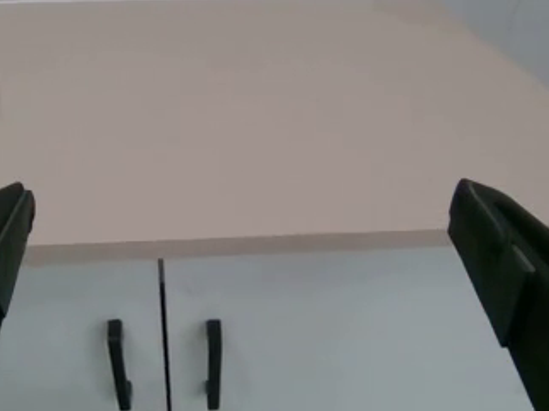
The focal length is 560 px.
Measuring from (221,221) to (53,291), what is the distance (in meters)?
0.14

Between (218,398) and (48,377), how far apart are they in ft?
0.51

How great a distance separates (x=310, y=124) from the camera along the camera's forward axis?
53.1 cm

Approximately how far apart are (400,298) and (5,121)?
384 millimetres

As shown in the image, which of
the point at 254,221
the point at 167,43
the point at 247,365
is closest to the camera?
the point at 254,221

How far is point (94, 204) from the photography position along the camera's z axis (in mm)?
412

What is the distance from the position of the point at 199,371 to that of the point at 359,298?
16.0 cm

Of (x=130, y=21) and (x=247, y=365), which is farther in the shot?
(x=130, y=21)

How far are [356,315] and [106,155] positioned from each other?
252 mm

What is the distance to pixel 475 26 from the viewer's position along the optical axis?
987mm

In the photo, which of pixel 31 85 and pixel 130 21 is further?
pixel 130 21

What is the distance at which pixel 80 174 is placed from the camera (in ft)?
1.44

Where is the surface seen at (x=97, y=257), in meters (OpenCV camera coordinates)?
(-0.125, 0.037, 0.380)

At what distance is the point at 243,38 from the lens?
2.249 feet

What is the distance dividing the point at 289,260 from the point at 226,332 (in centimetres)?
9.4

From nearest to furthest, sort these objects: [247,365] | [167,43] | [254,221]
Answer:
[254,221]
[247,365]
[167,43]

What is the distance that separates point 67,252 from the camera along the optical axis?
37.5 centimetres

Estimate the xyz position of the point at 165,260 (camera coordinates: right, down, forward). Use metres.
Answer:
(-0.081, 0.041, 0.406)

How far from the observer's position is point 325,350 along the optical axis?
511 millimetres

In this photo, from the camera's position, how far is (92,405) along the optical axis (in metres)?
0.51

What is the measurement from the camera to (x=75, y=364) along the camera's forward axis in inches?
18.50

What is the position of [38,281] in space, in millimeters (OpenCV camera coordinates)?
(-177, 57, 398)
